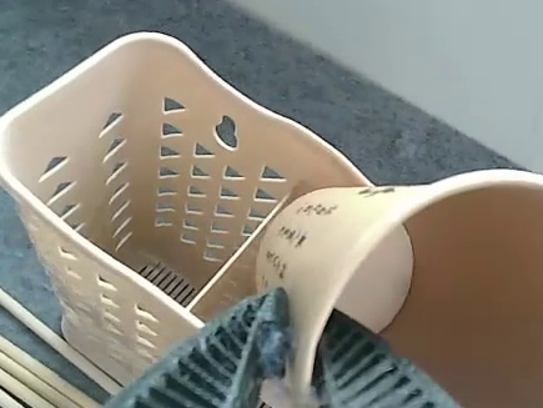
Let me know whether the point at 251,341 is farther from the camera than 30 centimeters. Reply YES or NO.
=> NO
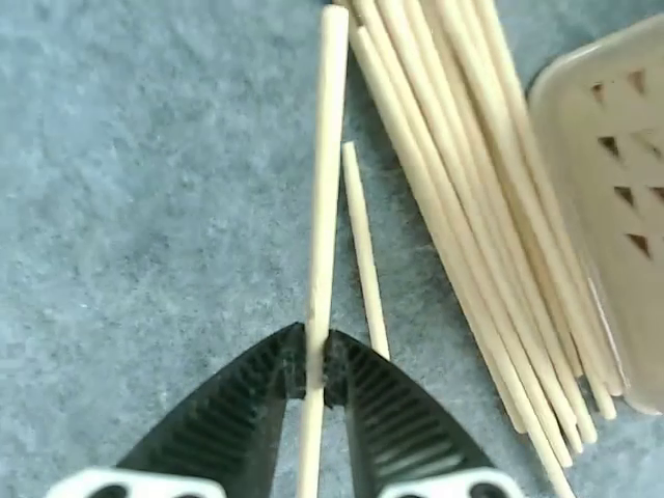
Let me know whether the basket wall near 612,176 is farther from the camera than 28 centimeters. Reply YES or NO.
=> NO
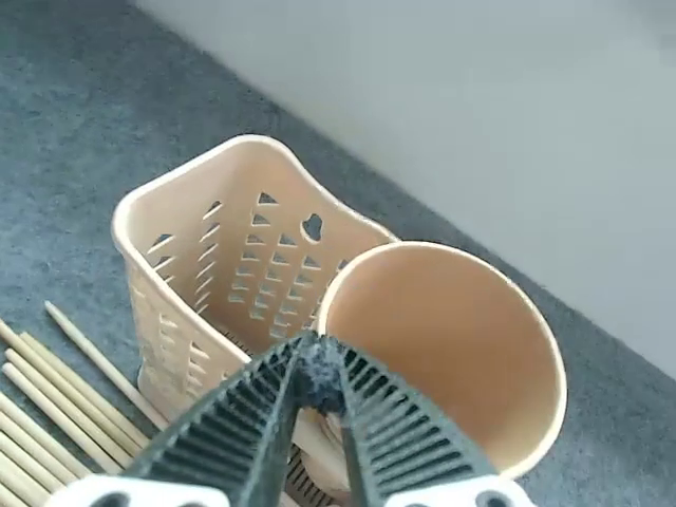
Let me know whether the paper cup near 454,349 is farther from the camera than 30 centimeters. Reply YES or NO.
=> NO
